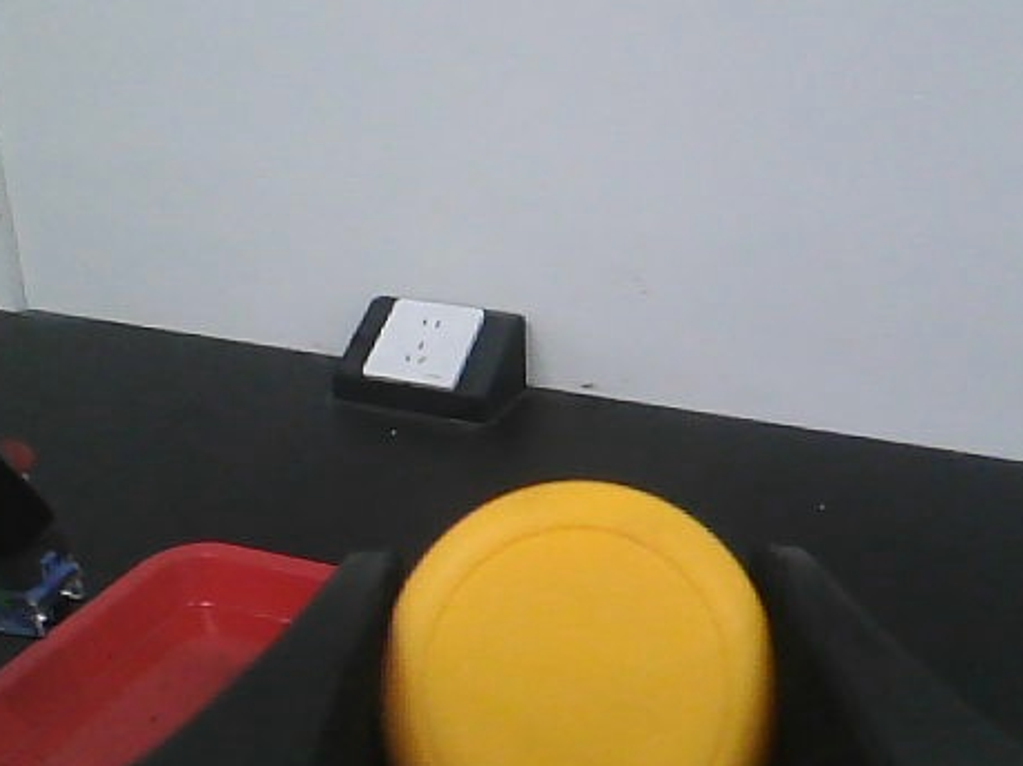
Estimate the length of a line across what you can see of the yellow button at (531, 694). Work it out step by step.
True span ≈ 3.3 cm
Edge pixels: (388, 694), (770, 694)
Span in pixels = 770 − 388 = 382 px
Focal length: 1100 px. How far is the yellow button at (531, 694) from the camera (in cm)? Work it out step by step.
Distance from the camera = focal length × true span / span in pixels = 1100 × 3.3 / 382 = 9.5 cm
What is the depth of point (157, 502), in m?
0.799
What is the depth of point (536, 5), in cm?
86.8
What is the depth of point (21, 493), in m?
0.474
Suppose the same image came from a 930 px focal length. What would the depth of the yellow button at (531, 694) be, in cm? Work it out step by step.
Distance from the camera = focal length × true span / span in pixels = 930 × 3.3 / 382 = 8.0 cm
